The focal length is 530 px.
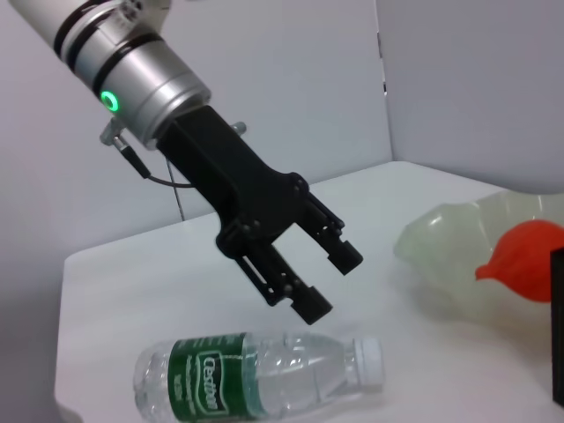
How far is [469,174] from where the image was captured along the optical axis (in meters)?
0.834

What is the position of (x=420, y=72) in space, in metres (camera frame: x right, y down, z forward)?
(0.212, -0.225, 0.859)

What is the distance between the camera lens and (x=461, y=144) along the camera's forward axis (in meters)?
0.828

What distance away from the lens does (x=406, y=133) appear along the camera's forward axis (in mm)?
947

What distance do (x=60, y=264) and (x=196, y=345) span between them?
20.63 inches

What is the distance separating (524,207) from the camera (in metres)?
0.558

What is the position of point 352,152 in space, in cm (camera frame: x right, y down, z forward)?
(11.8, -11.0, 97.3)

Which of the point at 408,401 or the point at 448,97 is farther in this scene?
the point at 448,97

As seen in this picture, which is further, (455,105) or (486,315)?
(455,105)

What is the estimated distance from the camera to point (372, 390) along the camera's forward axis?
0.396 meters

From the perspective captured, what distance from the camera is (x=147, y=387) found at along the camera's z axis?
37.7 cm

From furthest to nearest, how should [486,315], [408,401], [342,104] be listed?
[342,104] > [486,315] > [408,401]

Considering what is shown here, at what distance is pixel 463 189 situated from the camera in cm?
78.7

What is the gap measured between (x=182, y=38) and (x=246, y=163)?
1.729ft

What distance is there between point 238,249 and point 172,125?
91mm

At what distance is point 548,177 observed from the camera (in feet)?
2.300

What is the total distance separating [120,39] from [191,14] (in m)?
0.495

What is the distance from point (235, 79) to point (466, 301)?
536mm

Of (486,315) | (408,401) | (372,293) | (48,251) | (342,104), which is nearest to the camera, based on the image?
(408,401)

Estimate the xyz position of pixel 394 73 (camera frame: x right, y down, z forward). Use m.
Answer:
(0.183, -0.240, 0.921)

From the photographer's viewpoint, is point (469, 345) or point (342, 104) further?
point (342, 104)

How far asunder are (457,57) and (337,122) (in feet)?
0.788

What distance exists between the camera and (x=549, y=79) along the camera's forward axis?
64.5 cm
